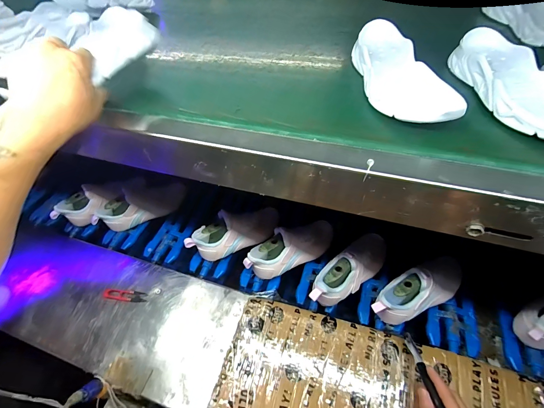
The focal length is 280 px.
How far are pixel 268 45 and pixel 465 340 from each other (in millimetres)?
698

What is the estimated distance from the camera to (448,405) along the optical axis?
40.2cm

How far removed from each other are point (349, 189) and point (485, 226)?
0.151 m

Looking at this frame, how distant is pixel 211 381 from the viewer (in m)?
0.502

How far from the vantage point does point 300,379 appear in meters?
0.495

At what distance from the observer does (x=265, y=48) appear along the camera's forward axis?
1.708ft

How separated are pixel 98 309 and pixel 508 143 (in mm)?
774

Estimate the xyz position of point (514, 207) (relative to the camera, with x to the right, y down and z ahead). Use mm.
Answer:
(237, 4, 269)

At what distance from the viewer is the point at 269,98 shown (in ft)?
1.339

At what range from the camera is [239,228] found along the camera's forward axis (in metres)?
0.674

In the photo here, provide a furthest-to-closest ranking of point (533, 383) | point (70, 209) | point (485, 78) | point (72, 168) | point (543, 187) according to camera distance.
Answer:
point (72, 168), point (70, 209), point (533, 383), point (485, 78), point (543, 187)

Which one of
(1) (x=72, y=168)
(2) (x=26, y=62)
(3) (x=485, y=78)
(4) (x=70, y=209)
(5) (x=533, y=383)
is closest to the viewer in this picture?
(2) (x=26, y=62)

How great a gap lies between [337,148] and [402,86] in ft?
0.426

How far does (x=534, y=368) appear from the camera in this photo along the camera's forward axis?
1.681 feet

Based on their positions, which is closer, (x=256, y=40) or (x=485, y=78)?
(x=485, y=78)

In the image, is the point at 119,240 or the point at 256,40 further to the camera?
the point at 119,240

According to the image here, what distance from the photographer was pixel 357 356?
510 millimetres

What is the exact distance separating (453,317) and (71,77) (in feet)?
2.468

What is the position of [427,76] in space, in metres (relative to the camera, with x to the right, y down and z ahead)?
(0.203, -0.166, 0.358)

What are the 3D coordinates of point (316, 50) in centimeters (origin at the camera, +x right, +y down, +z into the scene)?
(8.0, -27.6, 49.3)

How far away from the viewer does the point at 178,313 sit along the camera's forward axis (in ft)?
1.939

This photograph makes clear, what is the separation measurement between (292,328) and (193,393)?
21.2 cm

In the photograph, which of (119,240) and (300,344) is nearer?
(300,344)
